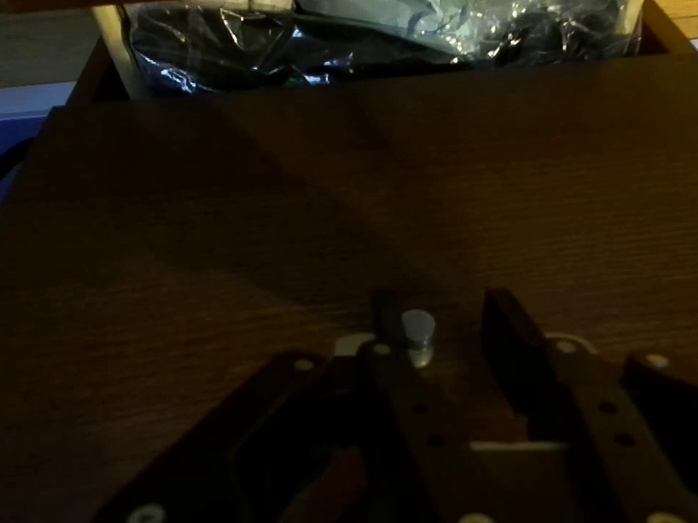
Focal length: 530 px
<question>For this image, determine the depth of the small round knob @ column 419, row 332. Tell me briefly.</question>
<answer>Its depth is about 6.3 inches.</answer>
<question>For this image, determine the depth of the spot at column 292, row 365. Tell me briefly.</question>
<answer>Its depth is about 4.7 inches.</answer>
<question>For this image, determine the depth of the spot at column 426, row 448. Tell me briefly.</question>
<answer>Its depth is about 3.4 inches.</answer>
